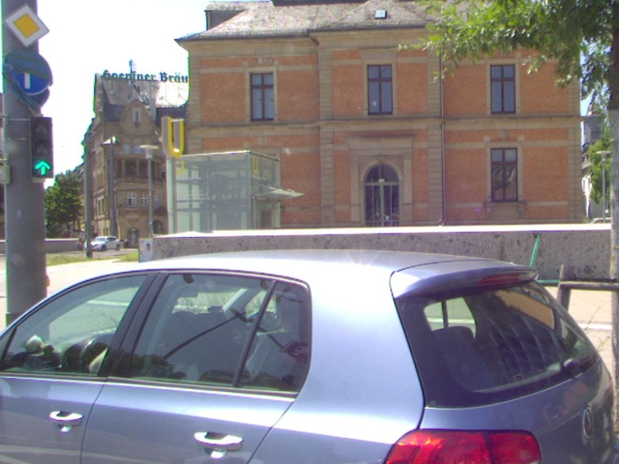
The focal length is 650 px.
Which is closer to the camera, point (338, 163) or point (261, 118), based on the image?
point (338, 163)

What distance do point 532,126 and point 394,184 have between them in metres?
7.44

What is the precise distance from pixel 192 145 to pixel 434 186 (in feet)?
41.7

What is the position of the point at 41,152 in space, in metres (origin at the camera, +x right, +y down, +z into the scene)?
(-3.56, -1.04, 9.52)

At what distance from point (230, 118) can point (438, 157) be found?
10950 millimetres

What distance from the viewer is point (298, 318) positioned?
345 cm

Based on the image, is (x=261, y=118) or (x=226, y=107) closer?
(x=226, y=107)

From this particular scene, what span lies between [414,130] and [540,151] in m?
6.39

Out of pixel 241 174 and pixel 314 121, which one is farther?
pixel 314 121

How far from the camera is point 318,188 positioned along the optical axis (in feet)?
111

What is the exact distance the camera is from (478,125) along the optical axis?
32.0m

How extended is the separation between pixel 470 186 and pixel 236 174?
1284 centimetres

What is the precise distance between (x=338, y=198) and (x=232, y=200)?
878cm

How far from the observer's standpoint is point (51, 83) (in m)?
9.78

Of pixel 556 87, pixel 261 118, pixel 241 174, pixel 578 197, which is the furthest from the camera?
pixel 261 118

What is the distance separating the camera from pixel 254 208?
25.2 metres

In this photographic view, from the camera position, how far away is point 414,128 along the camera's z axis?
105ft

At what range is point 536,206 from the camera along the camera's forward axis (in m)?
31.4

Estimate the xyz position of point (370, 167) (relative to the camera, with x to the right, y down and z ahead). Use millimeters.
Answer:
(3078, -3089, 32560)

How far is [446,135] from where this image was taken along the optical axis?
32404mm

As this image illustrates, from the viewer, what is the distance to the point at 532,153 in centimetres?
3145

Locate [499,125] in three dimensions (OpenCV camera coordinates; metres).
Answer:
(9.48, -5.16, 31.78)

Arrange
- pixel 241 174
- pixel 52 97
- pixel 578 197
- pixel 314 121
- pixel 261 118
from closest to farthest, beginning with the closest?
pixel 52 97
pixel 241 174
pixel 578 197
pixel 314 121
pixel 261 118
